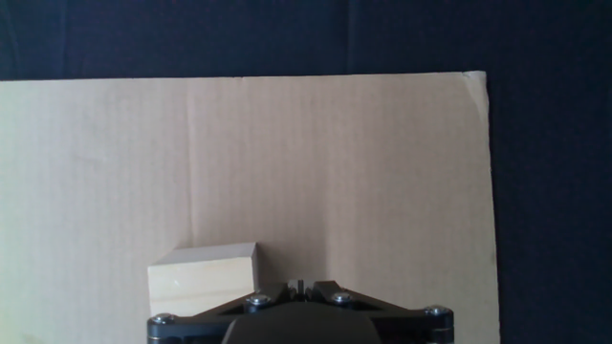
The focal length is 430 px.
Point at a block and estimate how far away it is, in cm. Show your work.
Pixel: (203, 276)
Edges: (150, 285), (256, 276)
Size in the image = sqrt((256 - 150)**2 + (285 - 276)**2) = 106 px
True size ~ 6.1 cm
Depth = focal length * true size / size in the image = 430 * 6.1 / 106 = 24.7 cm
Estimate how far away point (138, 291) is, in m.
0.308
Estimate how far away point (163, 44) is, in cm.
31.8
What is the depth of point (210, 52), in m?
0.321
